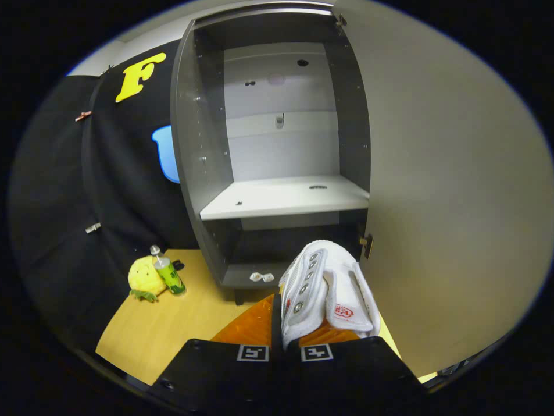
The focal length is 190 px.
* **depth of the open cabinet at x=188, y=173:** 30 cm
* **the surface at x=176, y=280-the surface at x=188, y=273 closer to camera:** The surface at x=176, y=280
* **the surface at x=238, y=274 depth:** 41 cm
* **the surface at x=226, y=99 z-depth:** 48 cm
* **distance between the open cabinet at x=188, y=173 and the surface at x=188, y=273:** 49 cm
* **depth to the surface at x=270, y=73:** 45 cm
